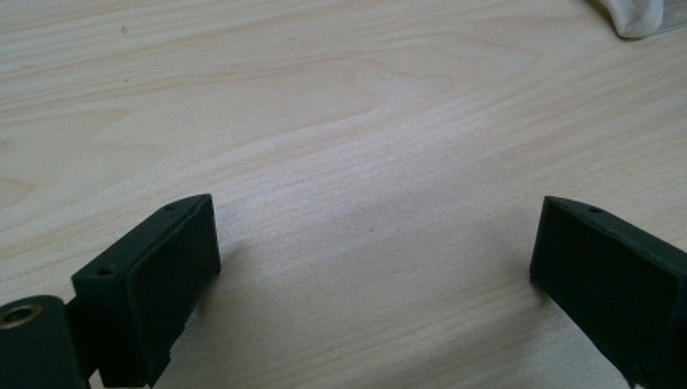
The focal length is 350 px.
If I'm looking through this camera, how far away is the spot at pixel x=606, y=324? (Unit: millimeters) Digits only. -> 66
I'd like the distance from the camera to the spot at pixel x=622, y=146. (Unit: millimeters) Digits only. -> 122
The spot at pixel x=503, y=328 — depth? (Unit: millimeters) Digits only. -> 97
the spot at pixel x=169, y=170 further than 50 mm from cam
Yes or no? -> yes
